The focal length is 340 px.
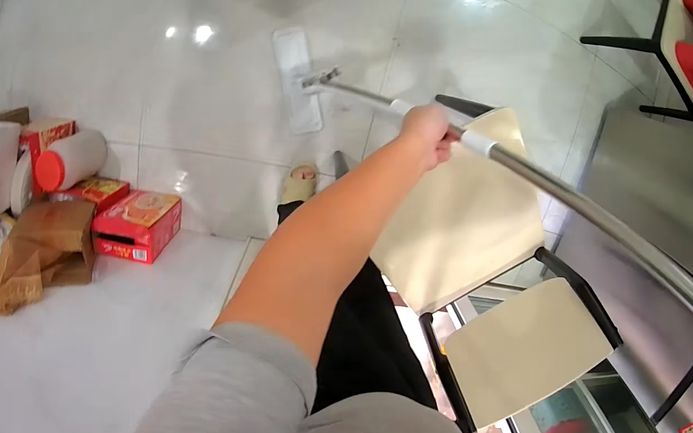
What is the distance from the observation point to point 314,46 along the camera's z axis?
962 millimetres

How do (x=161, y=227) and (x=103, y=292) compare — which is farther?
(x=161, y=227)

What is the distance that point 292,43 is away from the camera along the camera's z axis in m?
0.953

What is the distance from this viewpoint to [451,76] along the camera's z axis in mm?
1032

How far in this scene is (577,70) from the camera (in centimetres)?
100.3

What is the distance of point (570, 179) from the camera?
1.157 m

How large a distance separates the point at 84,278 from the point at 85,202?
0.931ft

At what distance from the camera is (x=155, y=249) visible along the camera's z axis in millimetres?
922

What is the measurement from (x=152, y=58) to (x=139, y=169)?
39.4 centimetres

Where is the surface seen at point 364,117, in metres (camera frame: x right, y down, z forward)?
(0.056, -0.321, 1.074)

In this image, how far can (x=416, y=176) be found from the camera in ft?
1.361

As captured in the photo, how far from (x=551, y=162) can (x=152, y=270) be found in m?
1.393

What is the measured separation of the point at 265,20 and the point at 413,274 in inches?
33.78

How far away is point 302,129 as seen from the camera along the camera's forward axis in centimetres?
104.3

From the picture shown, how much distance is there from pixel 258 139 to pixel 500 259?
805mm

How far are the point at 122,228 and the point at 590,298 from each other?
1193 millimetres

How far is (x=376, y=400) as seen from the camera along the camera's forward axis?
1.305 feet

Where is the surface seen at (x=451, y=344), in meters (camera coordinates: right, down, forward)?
(0.240, 0.287, 0.715)

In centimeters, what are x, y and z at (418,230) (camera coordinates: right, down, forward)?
(16.5, 3.0, 76.7)

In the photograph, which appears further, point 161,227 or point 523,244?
point 161,227
